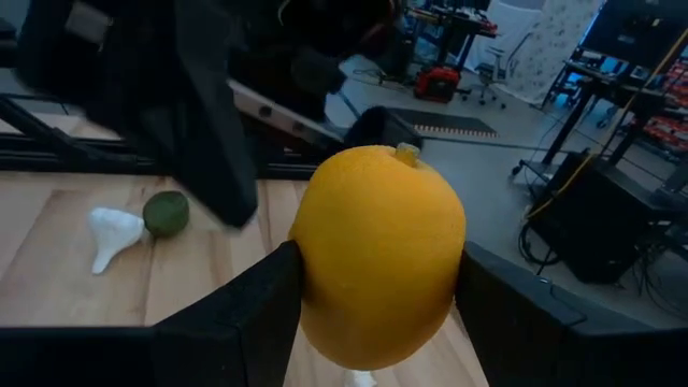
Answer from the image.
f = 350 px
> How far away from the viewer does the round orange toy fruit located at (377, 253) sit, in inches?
around 3.4 inches
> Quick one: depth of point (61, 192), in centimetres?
around 47.8 centimetres
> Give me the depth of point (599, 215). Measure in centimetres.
around 196.0 centimetres
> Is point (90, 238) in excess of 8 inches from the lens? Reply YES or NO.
YES
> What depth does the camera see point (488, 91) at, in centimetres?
around 526.4 centimetres
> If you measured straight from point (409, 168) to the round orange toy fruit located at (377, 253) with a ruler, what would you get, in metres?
around 0.024 metres
